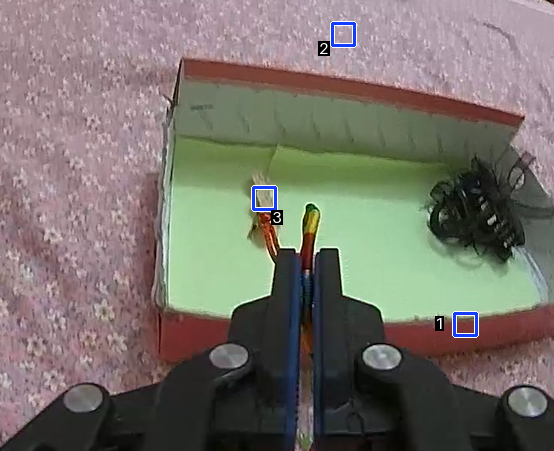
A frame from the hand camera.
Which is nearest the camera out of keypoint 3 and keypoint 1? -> keypoint 1
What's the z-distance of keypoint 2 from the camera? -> around 49.1 centimeters
